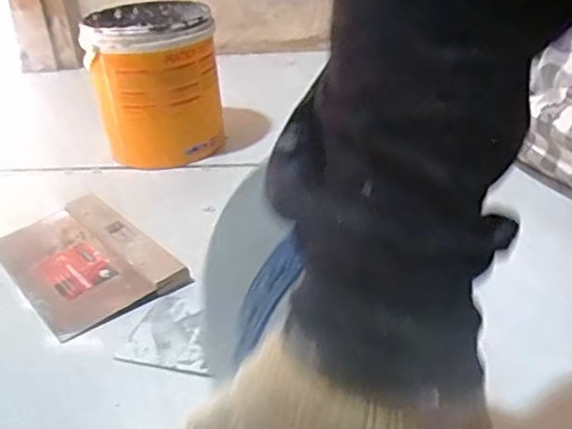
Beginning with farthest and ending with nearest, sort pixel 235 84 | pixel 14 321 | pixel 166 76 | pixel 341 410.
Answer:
pixel 235 84 → pixel 166 76 → pixel 14 321 → pixel 341 410

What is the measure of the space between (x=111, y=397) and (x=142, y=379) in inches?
0.95

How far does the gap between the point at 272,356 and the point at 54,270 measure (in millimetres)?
388

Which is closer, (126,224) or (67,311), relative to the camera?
(67,311)

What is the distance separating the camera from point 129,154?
75.5 cm

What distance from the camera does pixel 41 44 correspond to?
3.752 ft

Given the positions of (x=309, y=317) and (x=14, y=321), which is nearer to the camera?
(x=309, y=317)

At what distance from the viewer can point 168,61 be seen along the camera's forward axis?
71.2 centimetres

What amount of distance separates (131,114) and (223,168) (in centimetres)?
12.2

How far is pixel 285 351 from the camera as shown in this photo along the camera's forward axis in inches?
9.67

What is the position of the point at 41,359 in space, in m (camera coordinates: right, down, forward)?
(-0.182, 0.109, 0.476)

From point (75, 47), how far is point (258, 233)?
3.280ft

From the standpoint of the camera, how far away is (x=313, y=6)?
1116mm

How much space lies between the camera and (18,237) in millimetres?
636

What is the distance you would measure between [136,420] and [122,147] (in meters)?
0.408

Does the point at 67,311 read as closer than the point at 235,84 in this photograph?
Yes

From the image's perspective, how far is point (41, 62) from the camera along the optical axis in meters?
1.178

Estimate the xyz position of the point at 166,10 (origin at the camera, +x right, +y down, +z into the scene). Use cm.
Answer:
(-15.5, -26.3, 82.2)

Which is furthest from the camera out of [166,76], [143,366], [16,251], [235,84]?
[235,84]

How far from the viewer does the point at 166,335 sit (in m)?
0.490

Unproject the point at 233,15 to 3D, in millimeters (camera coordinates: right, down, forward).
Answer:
(-93, -353, 1127)

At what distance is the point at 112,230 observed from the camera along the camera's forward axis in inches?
24.19

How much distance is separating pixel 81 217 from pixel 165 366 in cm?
24.2
